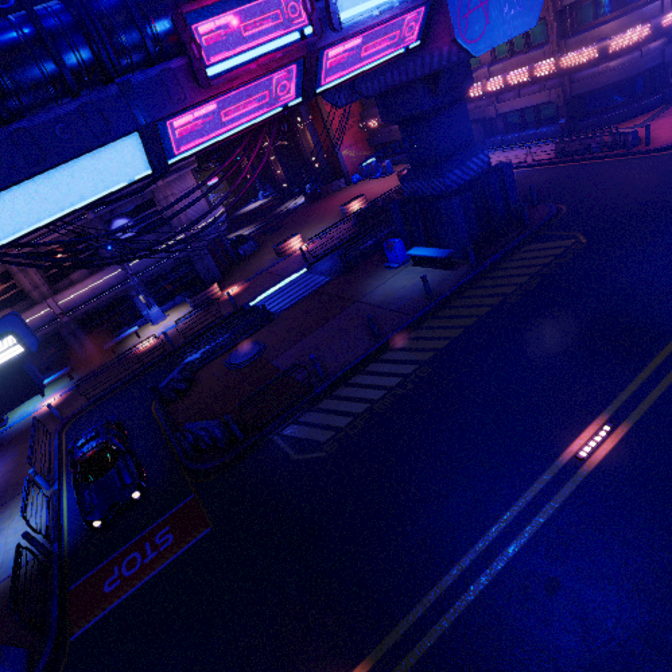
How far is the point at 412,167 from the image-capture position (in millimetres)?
20264

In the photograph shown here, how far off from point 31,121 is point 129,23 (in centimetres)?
313

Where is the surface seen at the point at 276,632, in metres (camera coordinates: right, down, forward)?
(-1.24, 6.11, 8.71)

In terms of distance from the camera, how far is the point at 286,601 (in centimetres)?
921

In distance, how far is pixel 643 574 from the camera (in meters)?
7.46

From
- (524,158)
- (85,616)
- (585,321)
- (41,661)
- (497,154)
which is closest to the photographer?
(41,661)

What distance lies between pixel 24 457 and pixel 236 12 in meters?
20.6

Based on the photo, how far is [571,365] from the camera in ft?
39.6

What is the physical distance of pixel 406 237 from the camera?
867 inches

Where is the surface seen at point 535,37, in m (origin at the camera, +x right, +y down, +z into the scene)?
(12.28, -18.52, 27.88)

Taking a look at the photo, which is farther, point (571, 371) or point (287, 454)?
point (287, 454)

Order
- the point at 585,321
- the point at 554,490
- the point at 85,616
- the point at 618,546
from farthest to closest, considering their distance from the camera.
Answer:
the point at 585,321 > the point at 85,616 > the point at 554,490 > the point at 618,546

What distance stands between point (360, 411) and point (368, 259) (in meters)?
12.5

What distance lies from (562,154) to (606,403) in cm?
2077

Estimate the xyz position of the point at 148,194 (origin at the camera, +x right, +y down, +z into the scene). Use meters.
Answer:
(-12.71, -9.54, 28.62)

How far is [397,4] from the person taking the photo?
492 inches

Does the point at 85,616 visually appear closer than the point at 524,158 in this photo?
Yes

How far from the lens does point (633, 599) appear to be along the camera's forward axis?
23.6ft

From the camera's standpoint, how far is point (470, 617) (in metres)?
7.77

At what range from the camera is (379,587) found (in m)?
8.77

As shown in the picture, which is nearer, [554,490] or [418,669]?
[418,669]

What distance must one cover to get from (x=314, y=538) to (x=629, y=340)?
9.83m

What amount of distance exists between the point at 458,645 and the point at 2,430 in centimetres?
2674
